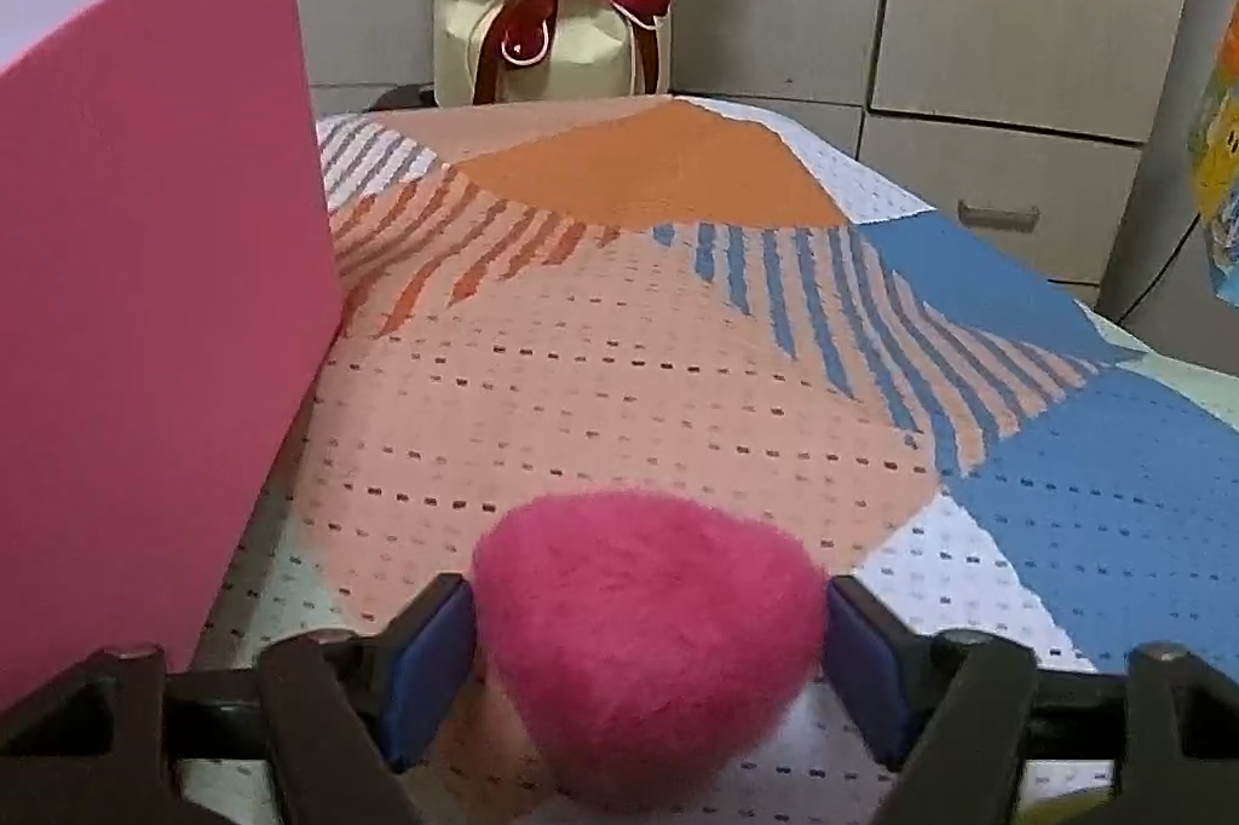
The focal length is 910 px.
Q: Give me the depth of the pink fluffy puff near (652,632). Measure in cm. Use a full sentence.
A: The estimated depth of the pink fluffy puff near (652,632) from the camera is 13.3 centimeters.
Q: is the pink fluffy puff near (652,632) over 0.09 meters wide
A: No.
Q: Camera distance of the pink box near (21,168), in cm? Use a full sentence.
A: Seen from the camera, the pink box near (21,168) lies at a depth of 9.0 centimeters.
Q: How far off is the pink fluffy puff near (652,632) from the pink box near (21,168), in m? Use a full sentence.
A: A string stretched from the pink box near (21,168) to the pink fluffy puff near (652,632) would measure 0.109 meters.
